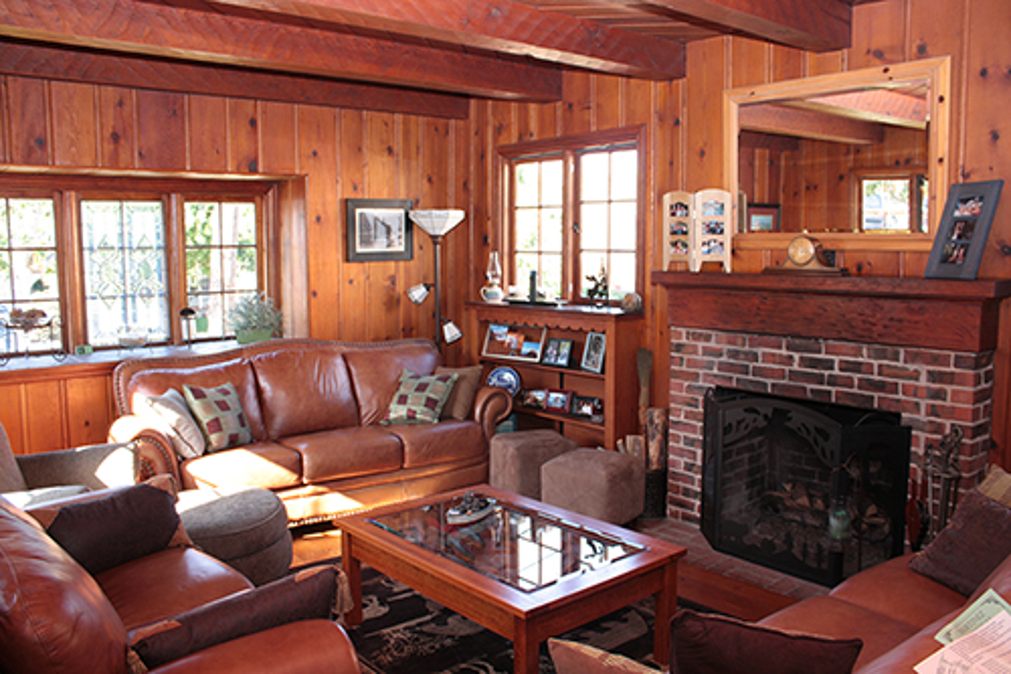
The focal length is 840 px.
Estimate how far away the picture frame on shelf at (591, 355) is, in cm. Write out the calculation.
Edge pixels: (598, 332), (590, 372)
Real size ≈ 25.5 cm
Size in the image = √((598 − 590)² + (372 − 332)²) = 41 px
Distance from the camera = focal length × real size / size in the image = 840 × 25.5 / 41 = 522.4 cm
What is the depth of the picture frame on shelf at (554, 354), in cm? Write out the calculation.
Edge pixels: (543, 350), (571, 354)
Real size ≈ 19.1 cm
Size in the image = √((571 − 543)² + (354 − 350)²) = 28 px
Distance from the camera = focal length × real size / size in the image = 840 × 19.1 / 28 = 573.0 cm
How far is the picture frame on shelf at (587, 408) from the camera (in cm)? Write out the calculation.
Edge pixels: (571, 405), (603, 408)
Real size ≈ 20.6 cm
Size in the image = √((603 − 571)² + (408 − 405)²) = 32 px
Distance from the camera = focal length × real size / size in the image = 840 × 20.6 / 32 = 540.8 cm
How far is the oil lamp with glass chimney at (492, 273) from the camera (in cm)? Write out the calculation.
Edge pixels: (491, 251), (499, 302)
Real size ≈ 36.7 cm
Size in the image = √((499 − 491)² + (302 − 251)²) = 52 px
Distance from the camera = focal length × real size / size in the image = 840 × 36.7 / 52 = 592.8 cm
